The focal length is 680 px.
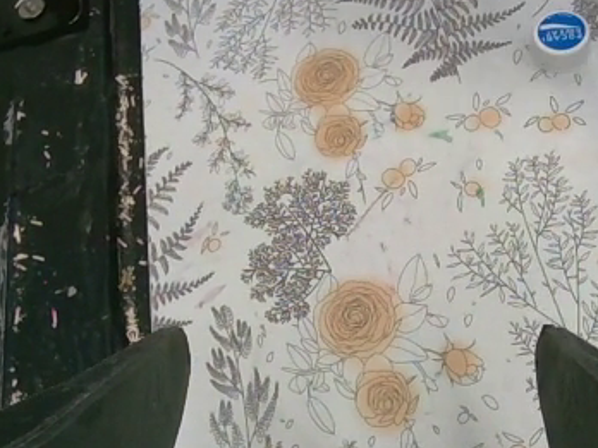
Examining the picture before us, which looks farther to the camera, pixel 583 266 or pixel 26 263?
pixel 26 263

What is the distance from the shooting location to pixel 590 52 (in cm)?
35.1

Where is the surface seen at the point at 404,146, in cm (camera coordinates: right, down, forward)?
(5.7, -4.1, 36.0)

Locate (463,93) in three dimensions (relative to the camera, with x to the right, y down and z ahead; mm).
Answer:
(89, -71, 364)

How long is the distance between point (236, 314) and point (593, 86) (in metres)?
0.220

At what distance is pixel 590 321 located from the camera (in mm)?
294

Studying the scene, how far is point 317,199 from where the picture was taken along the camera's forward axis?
0.362 metres

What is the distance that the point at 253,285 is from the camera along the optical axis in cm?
35.2

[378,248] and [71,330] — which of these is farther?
[71,330]

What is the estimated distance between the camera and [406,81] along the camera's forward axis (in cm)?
37.7

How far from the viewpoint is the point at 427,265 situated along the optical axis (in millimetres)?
329

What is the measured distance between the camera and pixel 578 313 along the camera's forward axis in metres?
0.297

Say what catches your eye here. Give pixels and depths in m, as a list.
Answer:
- blue-and-white cap (561,33): 0.344 m

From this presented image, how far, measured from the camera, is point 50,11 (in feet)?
1.570

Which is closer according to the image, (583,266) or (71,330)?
(583,266)

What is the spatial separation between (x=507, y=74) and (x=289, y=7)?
14.4 centimetres

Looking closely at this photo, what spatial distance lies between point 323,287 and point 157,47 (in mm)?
203

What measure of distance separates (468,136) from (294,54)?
4.74 inches
